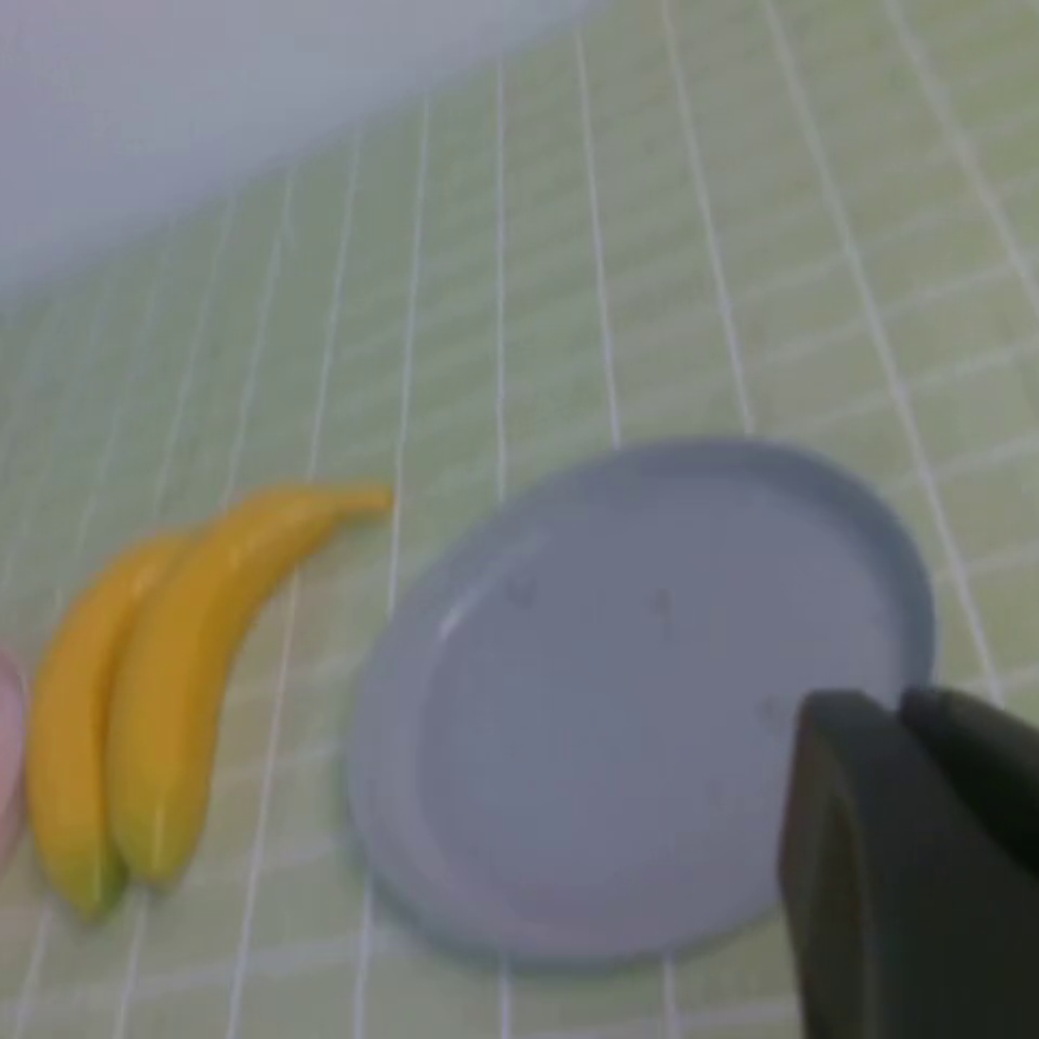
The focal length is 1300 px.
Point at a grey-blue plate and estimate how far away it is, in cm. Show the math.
Location: (637, 693)
Edges: (452, 948), (798, 451)
Apparent span = √((798 − 452)² + (948 − 451)²) = 606 px
True span ≈ 19.2 cm
Depth = focal length × true span / apparent span = 1300 × 19.2 / 606 = 41.2 cm
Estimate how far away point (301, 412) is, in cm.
63.9
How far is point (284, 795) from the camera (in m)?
0.459
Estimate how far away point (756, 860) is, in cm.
35.5
